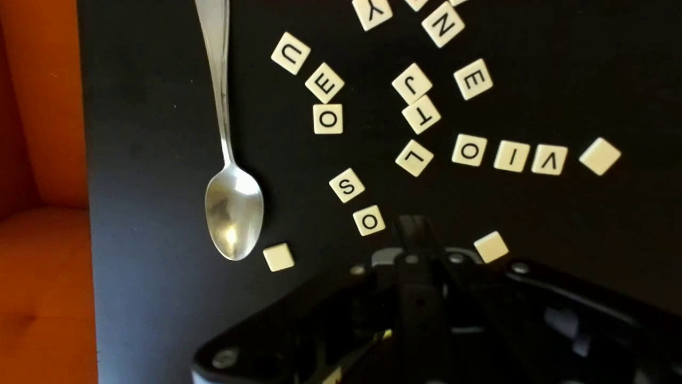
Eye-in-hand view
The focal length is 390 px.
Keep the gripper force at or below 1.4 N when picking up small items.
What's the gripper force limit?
1.4 N
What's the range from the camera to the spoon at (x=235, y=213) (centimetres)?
Approx. 27.0cm
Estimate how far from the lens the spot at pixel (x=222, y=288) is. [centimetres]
Approx. 30.8cm
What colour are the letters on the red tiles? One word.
Black, though the tiles are cream rather than red.
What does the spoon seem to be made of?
It seems to be made of shiny metal, probably stainless steel.
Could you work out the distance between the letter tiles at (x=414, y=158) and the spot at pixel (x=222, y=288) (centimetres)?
Approx. 17.9cm
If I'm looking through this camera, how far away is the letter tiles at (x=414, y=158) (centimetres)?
Approx. 26.4cm
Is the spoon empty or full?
It's empty.
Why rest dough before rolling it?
Resting relaxes the gluten, so the dough rolls out more easily without springing back.
